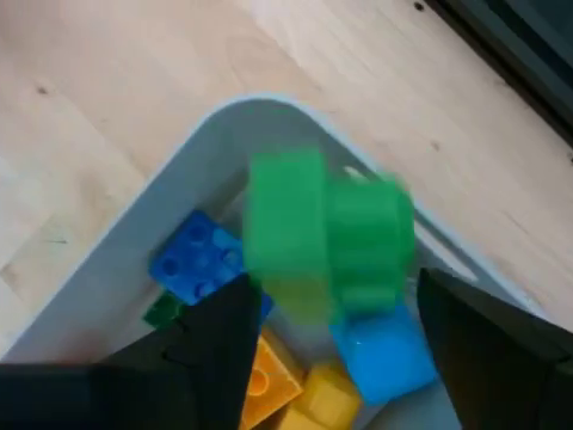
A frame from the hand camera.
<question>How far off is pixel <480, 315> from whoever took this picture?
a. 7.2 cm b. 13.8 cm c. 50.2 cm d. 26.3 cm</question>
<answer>a. 7.2 cm</answer>
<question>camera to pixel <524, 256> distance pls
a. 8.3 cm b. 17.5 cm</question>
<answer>b. 17.5 cm</answer>
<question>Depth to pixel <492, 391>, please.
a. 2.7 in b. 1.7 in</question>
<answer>a. 2.7 in</answer>
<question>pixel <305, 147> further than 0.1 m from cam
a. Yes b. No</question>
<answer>a. Yes</answer>
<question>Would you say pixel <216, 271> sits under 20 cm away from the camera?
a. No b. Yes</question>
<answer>b. Yes</answer>
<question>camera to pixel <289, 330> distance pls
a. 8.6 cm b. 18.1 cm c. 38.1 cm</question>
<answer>b. 18.1 cm</answer>
